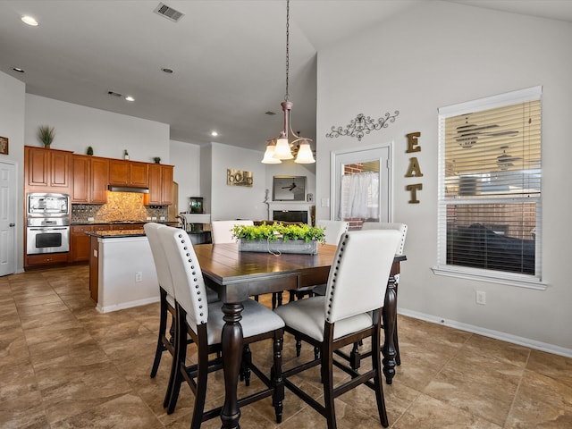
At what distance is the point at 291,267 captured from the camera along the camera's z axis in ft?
5.32

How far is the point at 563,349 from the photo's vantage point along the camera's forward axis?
242 centimetres

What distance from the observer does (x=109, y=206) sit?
6.74 m

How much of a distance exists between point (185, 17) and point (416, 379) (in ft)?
14.0

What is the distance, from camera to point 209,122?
7.35 m

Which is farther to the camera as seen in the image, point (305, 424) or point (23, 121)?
point (23, 121)

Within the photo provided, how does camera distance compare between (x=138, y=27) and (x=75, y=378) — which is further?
(x=138, y=27)

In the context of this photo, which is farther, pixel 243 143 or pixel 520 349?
pixel 243 143

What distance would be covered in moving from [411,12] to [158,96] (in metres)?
4.63

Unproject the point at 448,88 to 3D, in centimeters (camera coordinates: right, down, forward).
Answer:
(166, -129, 304)

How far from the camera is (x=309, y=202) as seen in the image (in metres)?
10.4

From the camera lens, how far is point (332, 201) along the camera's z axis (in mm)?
4070

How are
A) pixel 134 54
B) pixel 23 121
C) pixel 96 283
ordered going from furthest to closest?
pixel 23 121 > pixel 134 54 > pixel 96 283

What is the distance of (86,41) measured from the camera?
3.94 meters

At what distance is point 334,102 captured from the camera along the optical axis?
4.04 m

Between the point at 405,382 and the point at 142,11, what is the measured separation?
4425 mm

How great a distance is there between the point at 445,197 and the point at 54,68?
19.6 ft

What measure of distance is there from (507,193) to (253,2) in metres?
3.22

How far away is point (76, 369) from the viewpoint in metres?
2.15

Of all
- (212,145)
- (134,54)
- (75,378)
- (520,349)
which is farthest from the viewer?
(212,145)

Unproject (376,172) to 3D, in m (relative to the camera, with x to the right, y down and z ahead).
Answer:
(1.11, -0.52, 3.63)

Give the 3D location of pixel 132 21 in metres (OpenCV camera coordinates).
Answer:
(-1.83, -2.30, 3.54)

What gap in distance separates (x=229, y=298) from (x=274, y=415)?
0.83 m
